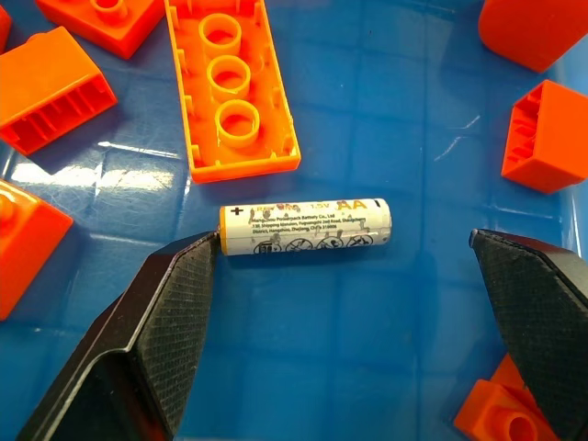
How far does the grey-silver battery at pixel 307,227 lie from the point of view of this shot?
The grey-silver battery at pixel 307,227 sits about 9.9 centimetres away.
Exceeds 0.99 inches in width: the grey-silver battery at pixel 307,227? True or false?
false
